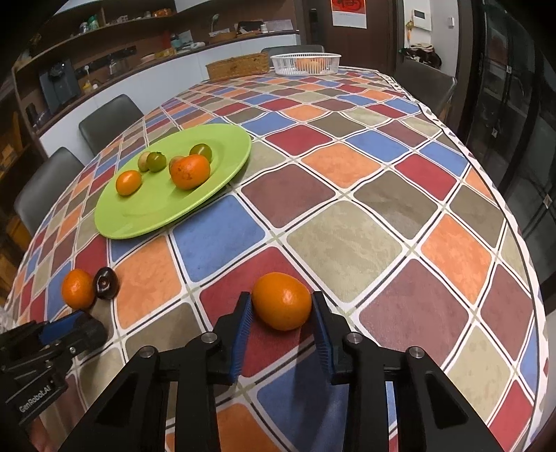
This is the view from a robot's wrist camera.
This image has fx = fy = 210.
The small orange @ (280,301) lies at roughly 0.105 metres from the camera.
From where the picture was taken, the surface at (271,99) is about 0.392 metres away.
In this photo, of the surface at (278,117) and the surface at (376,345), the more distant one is the surface at (278,117).
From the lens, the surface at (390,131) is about 0.261 metres away.
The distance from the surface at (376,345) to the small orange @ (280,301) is 0.053 metres.
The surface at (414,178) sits 0.192 metres from the camera.
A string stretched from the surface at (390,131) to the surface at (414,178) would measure 0.119 metres.
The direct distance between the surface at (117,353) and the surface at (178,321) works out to 0.066 metres.
